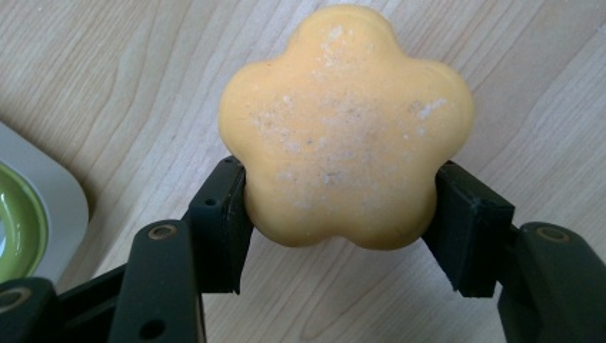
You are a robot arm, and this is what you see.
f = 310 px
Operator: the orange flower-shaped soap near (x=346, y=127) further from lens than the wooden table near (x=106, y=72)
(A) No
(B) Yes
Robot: A
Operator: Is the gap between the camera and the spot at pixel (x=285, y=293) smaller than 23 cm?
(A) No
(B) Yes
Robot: B
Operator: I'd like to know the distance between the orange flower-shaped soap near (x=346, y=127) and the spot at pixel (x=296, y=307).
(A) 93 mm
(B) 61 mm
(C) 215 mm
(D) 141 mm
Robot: A
